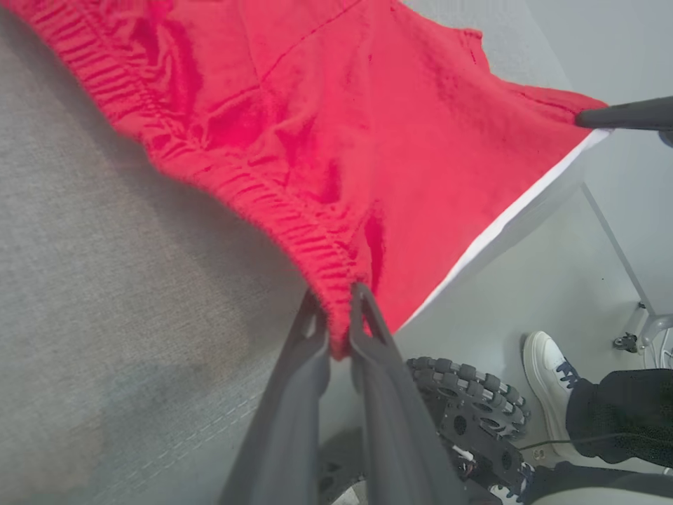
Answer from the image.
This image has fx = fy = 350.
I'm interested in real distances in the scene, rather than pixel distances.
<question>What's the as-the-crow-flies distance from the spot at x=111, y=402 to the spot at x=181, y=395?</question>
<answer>Approximately 23 millimeters.</answer>
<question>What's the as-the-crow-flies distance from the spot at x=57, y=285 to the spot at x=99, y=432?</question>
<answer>Approximately 52 millimeters.</answer>
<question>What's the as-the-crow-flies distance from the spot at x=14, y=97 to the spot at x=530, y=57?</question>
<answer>Approximately 460 millimeters.</answer>
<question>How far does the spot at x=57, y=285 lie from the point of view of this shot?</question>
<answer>Approximately 117 millimeters.</answer>
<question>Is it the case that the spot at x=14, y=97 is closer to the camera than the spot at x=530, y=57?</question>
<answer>Yes.</answer>
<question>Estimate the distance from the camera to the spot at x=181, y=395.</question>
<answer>Approximately 133 millimeters.</answer>
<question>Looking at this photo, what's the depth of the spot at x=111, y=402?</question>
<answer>Approximately 121 millimeters.</answer>
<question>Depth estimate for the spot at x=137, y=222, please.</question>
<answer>Approximately 134 millimeters.</answer>
